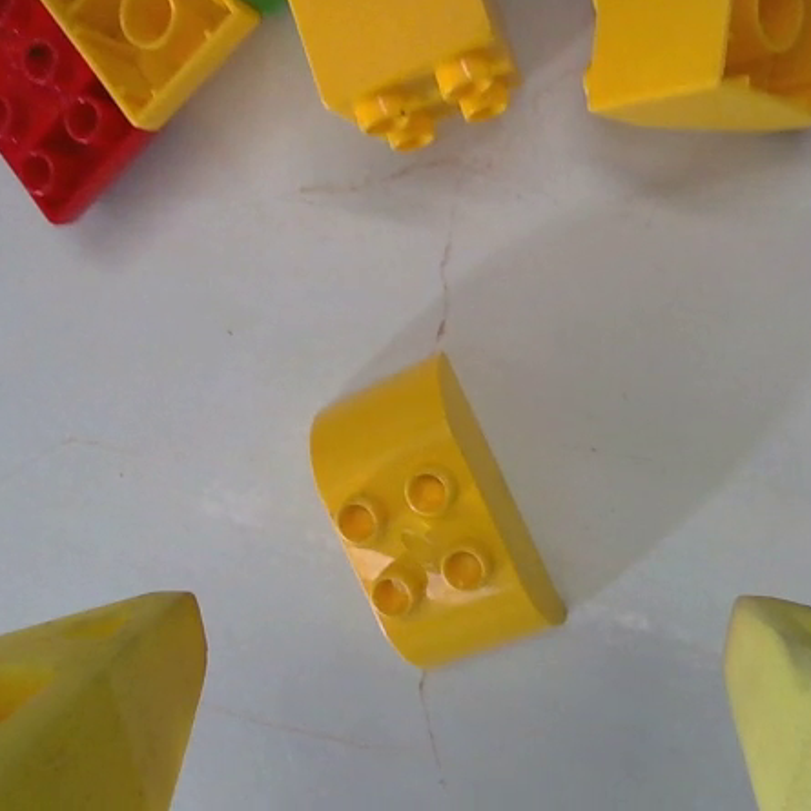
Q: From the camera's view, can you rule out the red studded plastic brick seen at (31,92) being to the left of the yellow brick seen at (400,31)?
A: no
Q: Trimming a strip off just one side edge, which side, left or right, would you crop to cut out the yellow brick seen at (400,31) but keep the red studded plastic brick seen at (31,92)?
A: right
